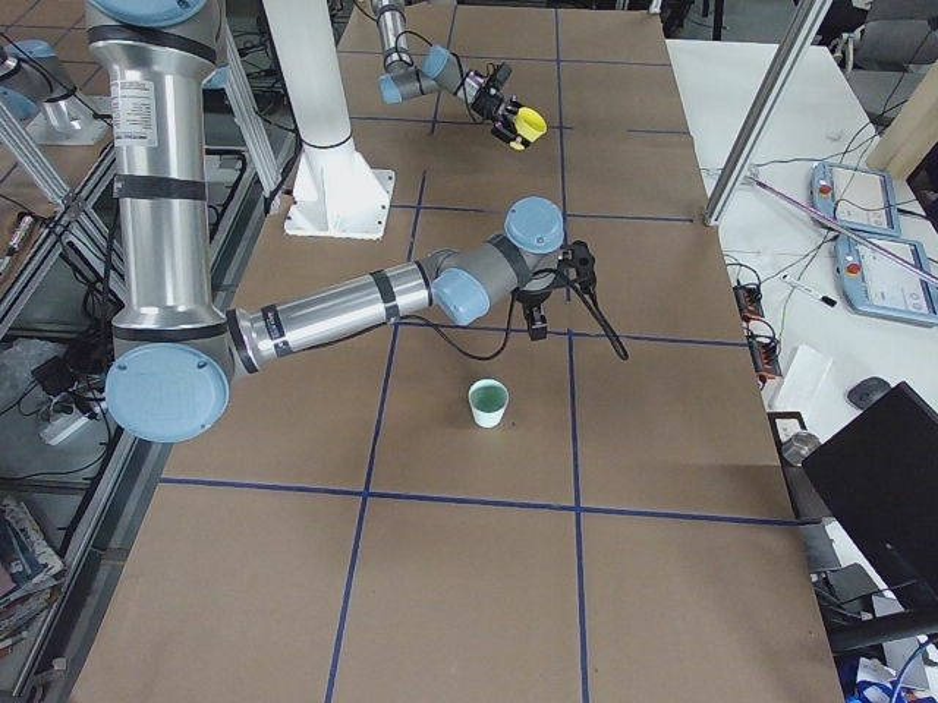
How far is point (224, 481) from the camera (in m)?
1.037
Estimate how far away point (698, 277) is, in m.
1.339
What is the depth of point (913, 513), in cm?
78.7
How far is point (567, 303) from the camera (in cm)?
129.3
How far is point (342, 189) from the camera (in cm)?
137.6
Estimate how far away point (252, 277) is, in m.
1.331
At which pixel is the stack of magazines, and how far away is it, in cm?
(31, 571), 151.8 cm
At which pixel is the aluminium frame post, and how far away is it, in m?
(806, 25), 1.015 m
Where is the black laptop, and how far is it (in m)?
(878, 479), 0.830 m
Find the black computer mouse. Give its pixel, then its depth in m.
(863, 391), 1.232 m
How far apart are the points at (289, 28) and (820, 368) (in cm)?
138.5
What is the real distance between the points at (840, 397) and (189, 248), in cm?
137.0
